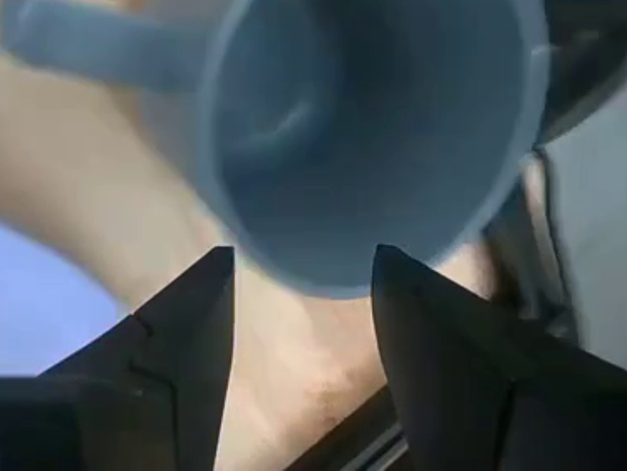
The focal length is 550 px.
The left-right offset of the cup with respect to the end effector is 1.8 centimeters to the right.
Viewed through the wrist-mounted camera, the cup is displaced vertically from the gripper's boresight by 2.6 centimeters up.
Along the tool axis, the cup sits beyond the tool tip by 10.7 centimeters.
